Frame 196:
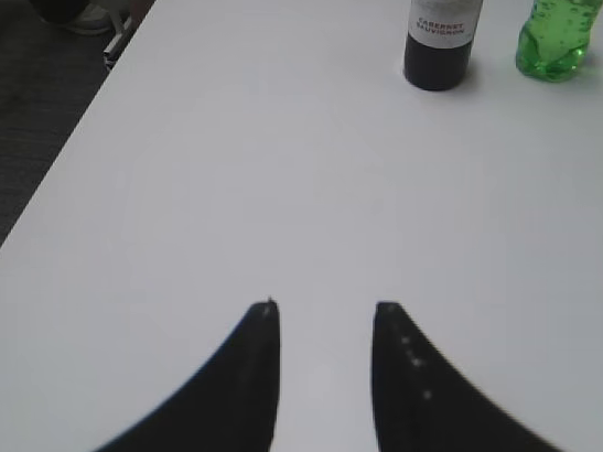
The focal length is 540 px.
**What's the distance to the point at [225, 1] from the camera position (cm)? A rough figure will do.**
approx. 65 cm

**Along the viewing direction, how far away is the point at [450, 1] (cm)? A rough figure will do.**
approx. 45 cm

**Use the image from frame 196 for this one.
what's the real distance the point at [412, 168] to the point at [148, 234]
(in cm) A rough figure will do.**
approx. 23 cm

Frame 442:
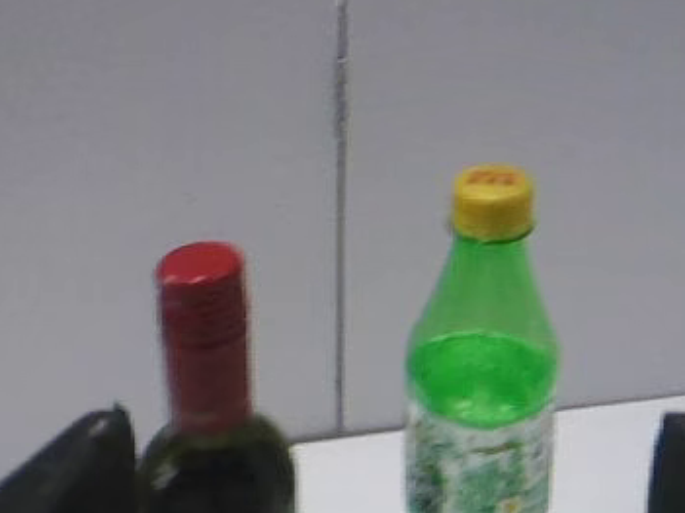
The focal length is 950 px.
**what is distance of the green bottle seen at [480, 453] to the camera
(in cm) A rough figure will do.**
approx. 36 cm

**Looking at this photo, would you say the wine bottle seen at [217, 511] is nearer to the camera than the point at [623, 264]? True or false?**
true

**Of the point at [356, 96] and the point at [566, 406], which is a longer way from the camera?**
the point at [566, 406]

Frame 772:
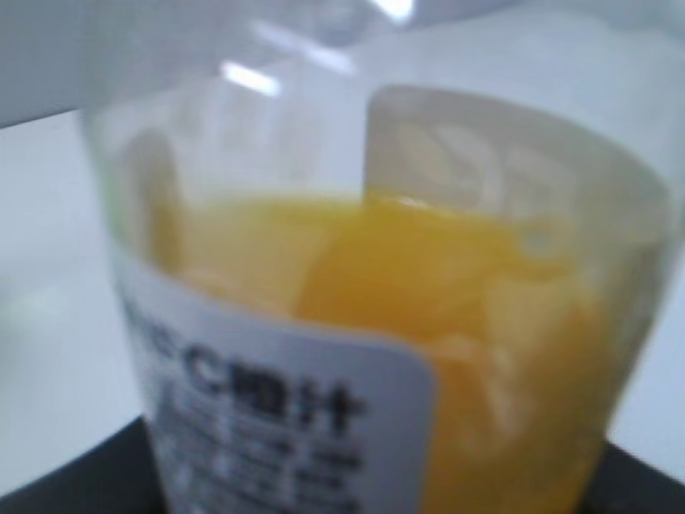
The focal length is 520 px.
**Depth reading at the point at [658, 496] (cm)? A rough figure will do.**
approx. 6 cm

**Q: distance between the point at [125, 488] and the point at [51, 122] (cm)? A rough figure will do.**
approx. 33 cm

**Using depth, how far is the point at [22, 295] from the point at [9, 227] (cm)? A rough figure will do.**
approx. 5 cm

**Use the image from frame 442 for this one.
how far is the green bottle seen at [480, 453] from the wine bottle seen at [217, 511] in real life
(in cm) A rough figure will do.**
approx. 10 cm

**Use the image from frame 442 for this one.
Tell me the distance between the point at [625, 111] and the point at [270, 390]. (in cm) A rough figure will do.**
approx. 26 cm

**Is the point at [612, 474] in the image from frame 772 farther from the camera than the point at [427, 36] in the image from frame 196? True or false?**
false

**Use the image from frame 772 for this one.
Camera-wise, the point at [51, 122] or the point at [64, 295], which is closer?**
the point at [64, 295]

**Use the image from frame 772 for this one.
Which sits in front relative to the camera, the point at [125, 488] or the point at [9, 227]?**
the point at [125, 488]

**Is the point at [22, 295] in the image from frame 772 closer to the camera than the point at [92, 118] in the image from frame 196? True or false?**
true

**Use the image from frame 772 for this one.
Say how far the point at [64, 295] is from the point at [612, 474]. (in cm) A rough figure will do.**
approx. 20 cm

